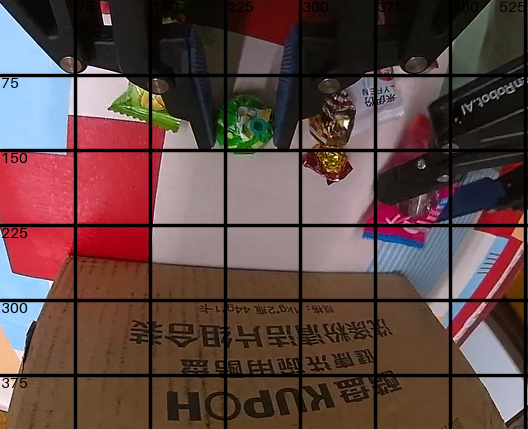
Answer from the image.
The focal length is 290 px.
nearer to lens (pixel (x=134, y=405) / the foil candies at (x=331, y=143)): Pixel (x=134, y=405)
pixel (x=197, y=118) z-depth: 3.6 inches
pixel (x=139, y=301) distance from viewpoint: 4.9 inches
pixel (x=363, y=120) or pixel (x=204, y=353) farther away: Pixel (x=363, y=120)
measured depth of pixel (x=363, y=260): 7.6 inches
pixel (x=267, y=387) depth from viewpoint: 3.9 inches
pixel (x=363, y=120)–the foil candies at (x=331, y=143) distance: 1.0 inches
